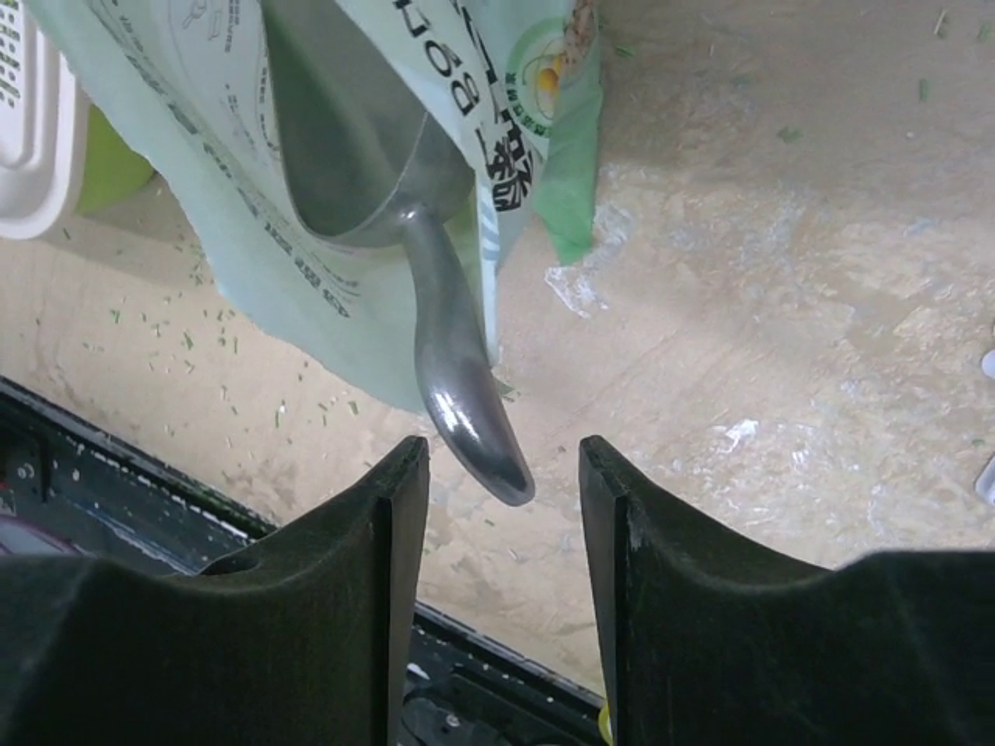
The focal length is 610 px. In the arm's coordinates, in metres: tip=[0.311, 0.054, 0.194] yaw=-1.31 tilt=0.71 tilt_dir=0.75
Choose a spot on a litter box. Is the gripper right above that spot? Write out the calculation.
Litter box: pixel (67, 163)
Spot straight below the gripper: (641, 320)
Error right in the picture ≈ -0.286 m
Error up in the picture ≈ 0.080 m
Picture right, in the arm's axes = (cos(yaw), sin(yaw)) = (cos(-1.31), sin(-1.31)) = (0.258, -0.966)
Picture up, in the arm's axes = (-sin(yaw), cos(yaw)) = (0.966, 0.258)
Move = error right · picture right + error up · picture up = -0.286 · (0.258, -0.966) + 0.080 · (0.966, 0.258) = (0.003, 0.297) m
New position = tip + move = (0.311, 0.054) + (0.003, 0.297) = (0.314, 0.351) m
Length of the move = √(0.003² + 0.297²) = 0.297 m
Lined up (within 0.02 m)? 0.297 ≥ 0.02, so no
